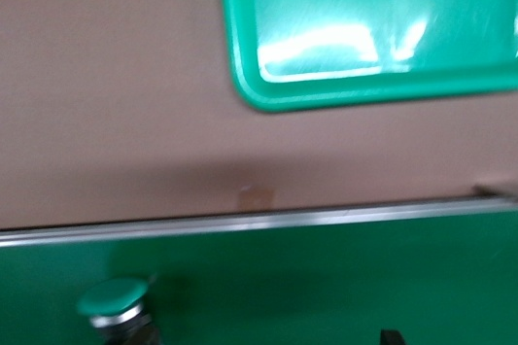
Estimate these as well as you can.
<question>Who is nearer to the camera, the green tray at pixel (x=322, y=36) or the green button at pixel (x=111, y=297)?</question>
<answer>green button</answer>
<question>Let me check the distance from the green tray at pixel (x=322, y=36) to the green button at pixel (x=111, y=297). Use metres.</question>
<answer>0.239</answer>
<question>Looking at the picture, what's the actual width of the green button at pixel (x=111, y=297)? Use metres.</question>
<answer>0.039</answer>
